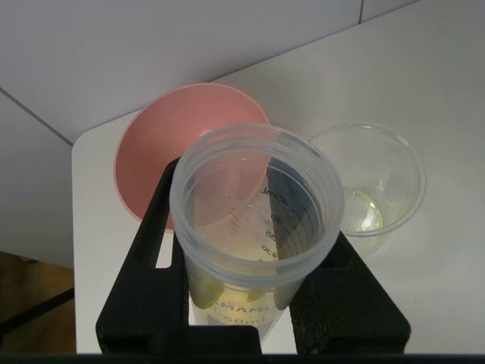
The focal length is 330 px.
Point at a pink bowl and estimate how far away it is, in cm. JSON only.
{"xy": [199, 107], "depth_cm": 33.5}
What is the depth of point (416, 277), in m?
0.269
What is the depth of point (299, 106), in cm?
36.1
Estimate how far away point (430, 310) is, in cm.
25.7
